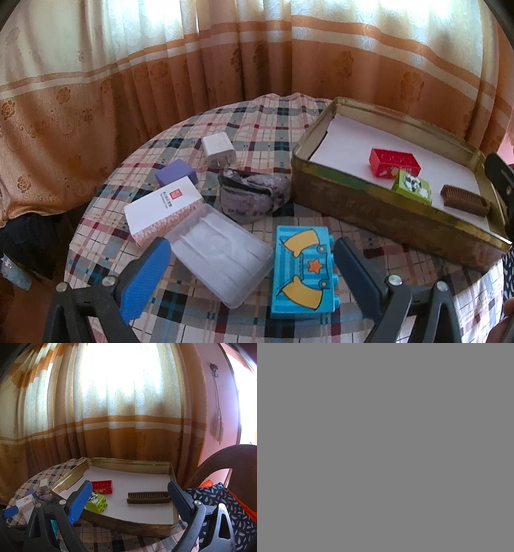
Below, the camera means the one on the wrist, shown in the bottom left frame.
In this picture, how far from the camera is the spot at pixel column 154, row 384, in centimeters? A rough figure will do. 41 centimeters
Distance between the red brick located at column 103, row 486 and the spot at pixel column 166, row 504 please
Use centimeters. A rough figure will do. 16 centimeters
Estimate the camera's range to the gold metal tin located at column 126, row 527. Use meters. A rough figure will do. 0.12 meters
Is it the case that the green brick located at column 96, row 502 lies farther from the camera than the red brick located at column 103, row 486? no
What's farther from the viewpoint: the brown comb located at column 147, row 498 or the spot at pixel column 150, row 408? the spot at pixel column 150, row 408
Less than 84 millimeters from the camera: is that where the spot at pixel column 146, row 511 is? no
